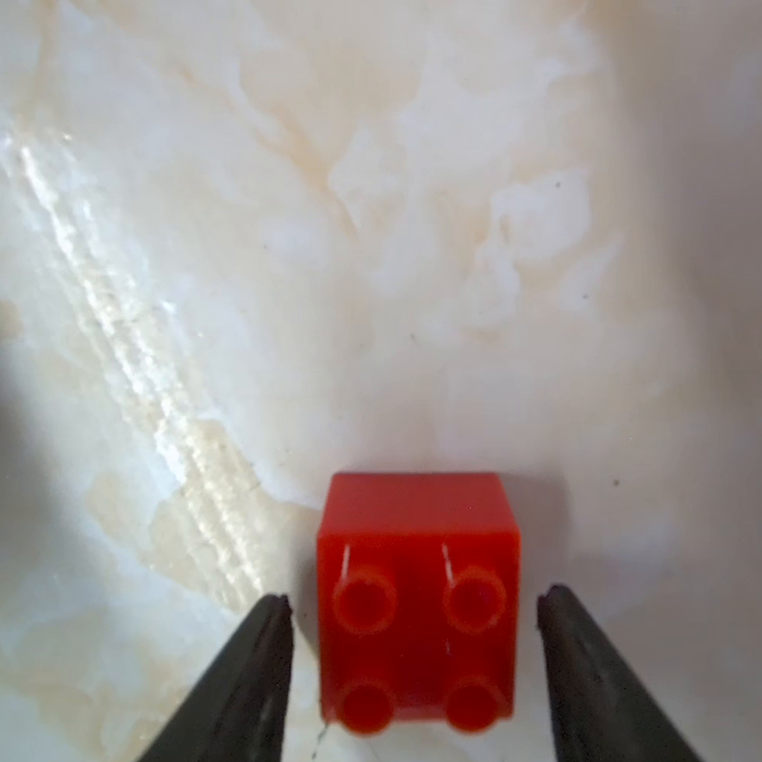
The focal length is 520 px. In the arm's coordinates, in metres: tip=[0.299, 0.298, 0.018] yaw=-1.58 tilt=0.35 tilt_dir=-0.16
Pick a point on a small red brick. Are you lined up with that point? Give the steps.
Small red brick: at (419, 540)
Where the gripper would land: (421, 627)
Error right in the image ≈ -0.001 m
Error up in the image ≈ 0.022 m
Image right, in the arm's axes = (cos(yaw), sin(yaw)) = (cos(-1.58), sin(-1.58)) = (-0.009, -1.000)
Image up, in the arm's axes = (-sin(yaw), cos(yaw)) = (1.000, -0.009)
Move = error right × image right + error up × image up = -0.001 × (-0.009, -1.000) + 0.022 × (1.000, -0.009) = (0.022, 0.001) m
Goal = tip + move = (0.299, 0.298) + (0.022, 0.001) = (0.321, 0.299) m
Distance to move = √(0.022² + 0.001²) = 0.022 m
Lined up (within 0.02 m)? 0.022 ≥ 0.02, so no
